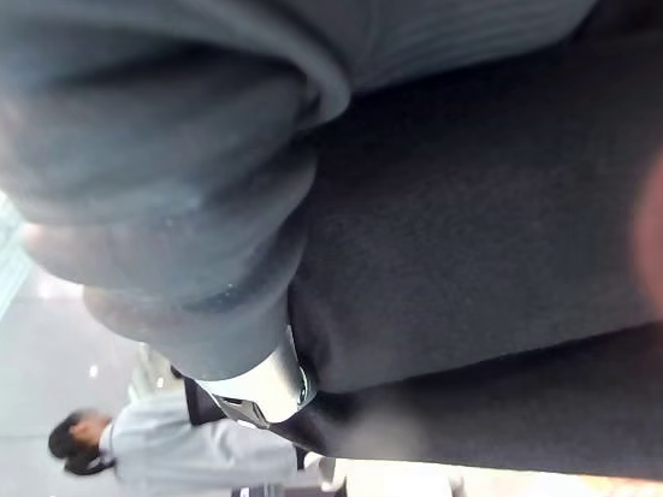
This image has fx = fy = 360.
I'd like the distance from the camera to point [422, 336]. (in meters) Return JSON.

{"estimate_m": 0.087}

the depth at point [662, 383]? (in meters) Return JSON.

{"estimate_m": 0.091}

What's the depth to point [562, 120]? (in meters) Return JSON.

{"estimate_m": 0.074}

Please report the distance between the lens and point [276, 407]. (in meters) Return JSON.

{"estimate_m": 0.092}

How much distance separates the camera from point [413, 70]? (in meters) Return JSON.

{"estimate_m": 0.070}

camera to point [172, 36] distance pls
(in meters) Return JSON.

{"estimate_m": 0.039}

